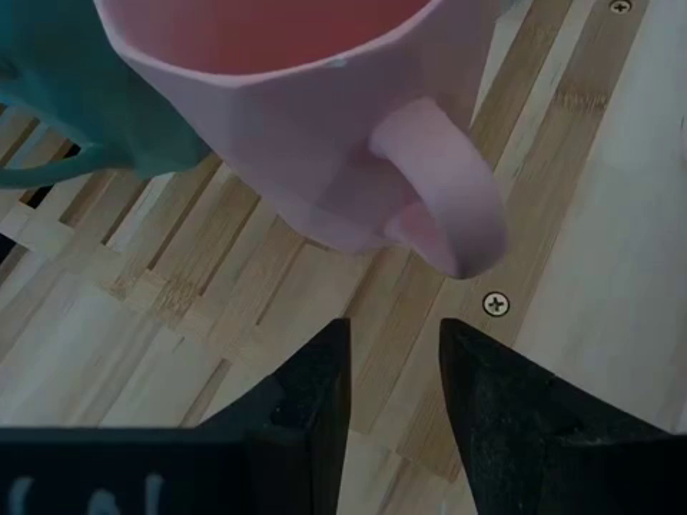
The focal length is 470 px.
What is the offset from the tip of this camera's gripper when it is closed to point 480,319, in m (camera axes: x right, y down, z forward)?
(0.031, 0.000, 0.041)

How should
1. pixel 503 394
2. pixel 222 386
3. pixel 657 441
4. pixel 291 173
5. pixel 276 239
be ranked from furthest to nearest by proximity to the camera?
1. pixel 222 386
2. pixel 276 239
3. pixel 291 173
4. pixel 503 394
5. pixel 657 441

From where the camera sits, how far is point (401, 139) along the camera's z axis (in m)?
0.081

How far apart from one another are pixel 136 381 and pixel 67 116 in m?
0.239

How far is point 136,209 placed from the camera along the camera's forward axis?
19.8 centimetres

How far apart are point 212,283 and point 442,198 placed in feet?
0.386

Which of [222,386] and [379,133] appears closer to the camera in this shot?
[379,133]

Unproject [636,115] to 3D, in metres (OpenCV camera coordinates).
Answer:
(0.227, -0.110, 0.350)

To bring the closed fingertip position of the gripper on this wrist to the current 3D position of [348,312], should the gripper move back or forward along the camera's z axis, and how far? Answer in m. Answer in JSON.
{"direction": "forward", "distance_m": 0.051}

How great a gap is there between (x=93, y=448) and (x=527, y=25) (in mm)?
212

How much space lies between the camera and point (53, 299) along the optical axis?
38.3cm

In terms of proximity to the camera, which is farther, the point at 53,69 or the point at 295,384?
the point at 53,69

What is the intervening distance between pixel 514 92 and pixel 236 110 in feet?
0.440

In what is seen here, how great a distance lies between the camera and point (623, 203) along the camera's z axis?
0.325 metres

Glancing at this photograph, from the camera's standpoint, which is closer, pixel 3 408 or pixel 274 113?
pixel 274 113

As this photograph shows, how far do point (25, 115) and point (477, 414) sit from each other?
261 mm

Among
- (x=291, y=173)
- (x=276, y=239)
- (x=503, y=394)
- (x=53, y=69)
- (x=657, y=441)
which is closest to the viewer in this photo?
(x=657, y=441)

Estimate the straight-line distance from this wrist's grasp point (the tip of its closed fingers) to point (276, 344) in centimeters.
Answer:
6.5

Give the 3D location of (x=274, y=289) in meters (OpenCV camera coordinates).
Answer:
(-0.025, 0.012, 0.169)

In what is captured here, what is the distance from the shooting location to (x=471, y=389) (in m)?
0.083

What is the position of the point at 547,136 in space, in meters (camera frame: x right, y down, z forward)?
(0.074, -0.044, 0.166)

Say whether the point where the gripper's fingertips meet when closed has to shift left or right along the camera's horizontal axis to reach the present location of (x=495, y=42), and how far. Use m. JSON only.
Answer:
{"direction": "right", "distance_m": 0.049}

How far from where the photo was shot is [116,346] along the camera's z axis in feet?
1.167

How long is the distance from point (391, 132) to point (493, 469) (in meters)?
0.060

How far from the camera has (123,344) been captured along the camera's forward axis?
1.167 ft

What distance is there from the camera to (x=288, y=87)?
74mm

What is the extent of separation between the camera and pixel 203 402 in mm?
326
